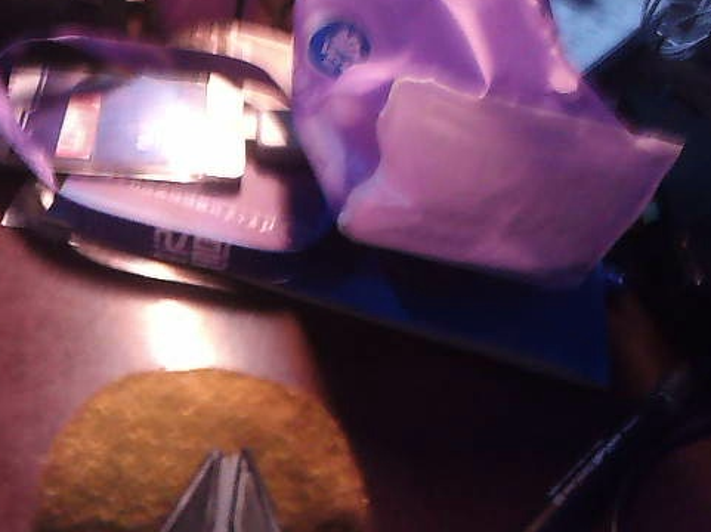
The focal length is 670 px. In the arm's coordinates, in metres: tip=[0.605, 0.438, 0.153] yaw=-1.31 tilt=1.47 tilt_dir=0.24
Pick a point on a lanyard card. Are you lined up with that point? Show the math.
Lanyard card: at (142, 129)
Where the gripper would land if lowered vertically: below the image
Gap right in the image: about -0.042 m
Gap up in the image: about 0.180 m
Image right, in the arm's axes = (cos(yaw), sin(yaw)) = (cos(-1.31), sin(-1.31)) = (0.258, -0.966)
Image up, in the arm's axes = (-sin(yaw), cos(yaw)) = (0.966, 0.258)
Move = gap right * image right + gap up * image up = -0.042 * (0.258, -0.966) + 0.180 * (0.966, 0.258) = (0.163, 0.087) m
Goal = tip + move = (0.605, 0.438) + (0.163, 0.087) = (0.768, 0.525) m
Distance to move = sqrt(0.163^2 + 0.087^2) = 0.185 m
Lined up (within 0.02 m)? 0.185 >= 0.02, so no
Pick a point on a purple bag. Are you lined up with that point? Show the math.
Purple bag: at (475, 129)
Where the gripper would land if lowered vertically: below the image
Gap right in the image: about 0.059 m
Gap up in the image: about 0.109 m
Image right, in the arm's axes = (cos(yaw), sin(yaw)) = (cos(-1.31), sin(-1.31)) = (0.258, -0.966)
Image up, in the arm's axes = (-sin(yaw), cos(yaw)) = (0.966, 0.258)
Move = gap right * image right + gap up * image up = 0.059 * (0.258, -0.966) + 0.109 * (0.966, 0.258) = (0.121, -0.029) m
Goal = tip + move = (0.605, 0.438) + (0.121, -0.029) = (0.726, 0.409) m
Distance to move = sqrt(0.121^2 + (-0.029)^2) = 0.124 m
Lined up (within 0.02 m)? 0.124 >= 0.02, so no
